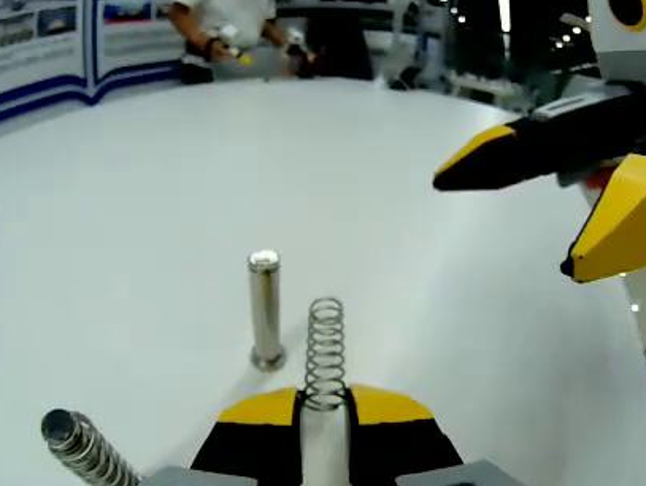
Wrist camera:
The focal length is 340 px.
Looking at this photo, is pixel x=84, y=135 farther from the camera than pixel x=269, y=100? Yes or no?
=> No
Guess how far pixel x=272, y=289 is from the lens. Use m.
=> Depth: 0.124 metres.
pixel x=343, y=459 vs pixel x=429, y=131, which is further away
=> Pixel x=429, y=131 is the farther one.
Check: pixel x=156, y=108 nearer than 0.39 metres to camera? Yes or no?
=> No
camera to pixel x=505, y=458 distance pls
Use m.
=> Pixel x=505, y=458 sits about 0.108 metres away.
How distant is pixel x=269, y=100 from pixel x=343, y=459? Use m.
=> My estimate is 0.803 metres.
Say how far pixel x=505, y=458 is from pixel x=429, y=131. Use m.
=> I get 0.611 metres.
